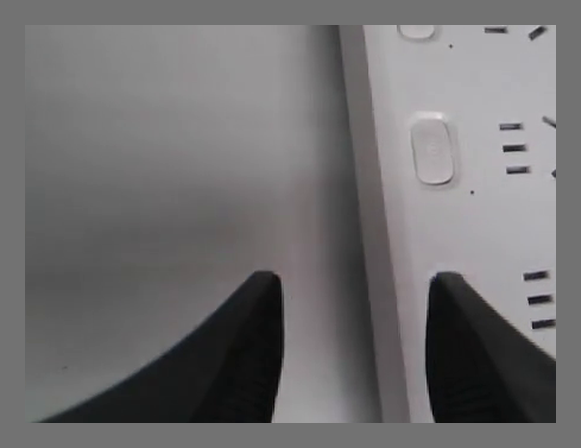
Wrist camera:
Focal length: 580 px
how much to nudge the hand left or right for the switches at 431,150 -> right by 22 millimeters
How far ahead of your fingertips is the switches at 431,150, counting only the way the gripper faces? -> approximately 52 millimeters
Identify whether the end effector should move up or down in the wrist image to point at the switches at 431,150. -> up
